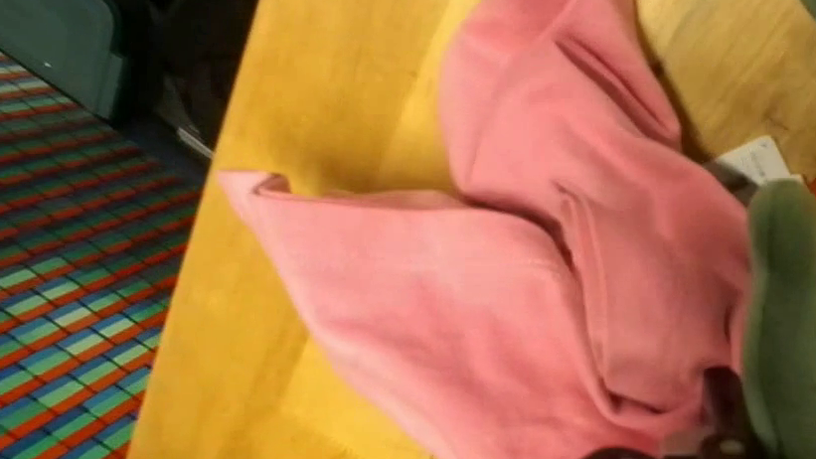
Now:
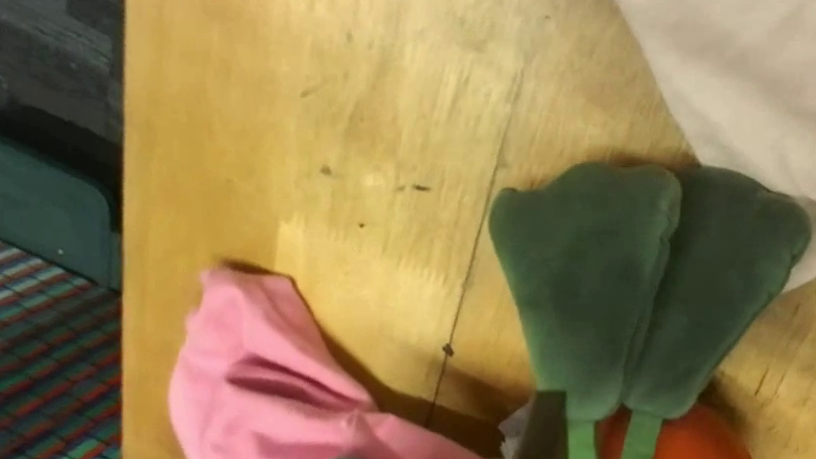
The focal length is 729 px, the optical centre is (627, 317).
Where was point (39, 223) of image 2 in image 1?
[30, 27]
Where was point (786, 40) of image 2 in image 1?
out of view
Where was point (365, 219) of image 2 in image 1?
out of view
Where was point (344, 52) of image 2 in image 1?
out of view
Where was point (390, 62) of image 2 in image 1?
out of view
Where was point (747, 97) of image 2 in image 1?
out of view
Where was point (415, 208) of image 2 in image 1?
out of view
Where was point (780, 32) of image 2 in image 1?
out of view
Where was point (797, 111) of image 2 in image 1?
out of view
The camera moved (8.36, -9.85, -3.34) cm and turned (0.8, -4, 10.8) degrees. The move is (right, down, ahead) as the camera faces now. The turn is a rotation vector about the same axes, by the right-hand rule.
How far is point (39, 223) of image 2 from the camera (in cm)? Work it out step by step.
In image 1: (30, 27)
Lens distortion: small
Without the rotation = (30, 27) rotated by (-0.8, 4, -10.8) degrees = (73, 159)
Parallax in y = 159 - 223 = -64 px
Pixels from centre = 159 - 317 = -158 px
Depth = (focal length × move down - pixels from centre × move ahead) / parallax = (729 × (-9.85) - (-158) × (-3.34)) / (-64) = (-7180.65 - 527.72) / (-64) = -7708.37 / (-64) = 120.4 cm
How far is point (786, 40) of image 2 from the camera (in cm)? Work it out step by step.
In image 1: out of view, so can't triangulate
Depth ≈ 20.4 cm
